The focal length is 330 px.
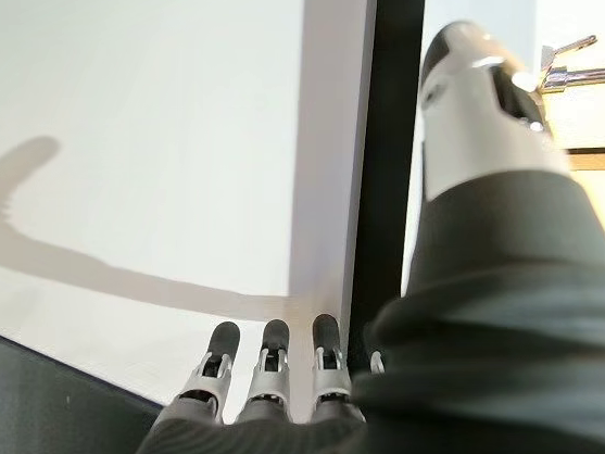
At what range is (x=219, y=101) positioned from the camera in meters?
0.194

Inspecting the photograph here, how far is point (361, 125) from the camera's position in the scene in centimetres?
16.0

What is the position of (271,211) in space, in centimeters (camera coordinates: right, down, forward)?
(-1.7, -0.8, 17.9)

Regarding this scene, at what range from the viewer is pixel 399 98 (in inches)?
6.30

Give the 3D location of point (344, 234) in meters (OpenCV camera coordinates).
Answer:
(0.021, 0.004, 0.161)

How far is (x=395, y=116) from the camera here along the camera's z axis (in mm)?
160

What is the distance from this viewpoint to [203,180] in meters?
0.195

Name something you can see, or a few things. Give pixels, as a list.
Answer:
- white panel (167,142)

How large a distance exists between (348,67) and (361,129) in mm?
31

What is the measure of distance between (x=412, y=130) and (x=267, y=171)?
0.075 meters

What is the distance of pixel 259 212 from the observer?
0.182 metres

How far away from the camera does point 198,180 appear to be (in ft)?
0.646

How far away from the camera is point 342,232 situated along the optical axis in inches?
6.38

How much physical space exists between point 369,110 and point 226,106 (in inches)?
3.25

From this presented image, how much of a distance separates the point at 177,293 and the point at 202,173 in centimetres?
7.5
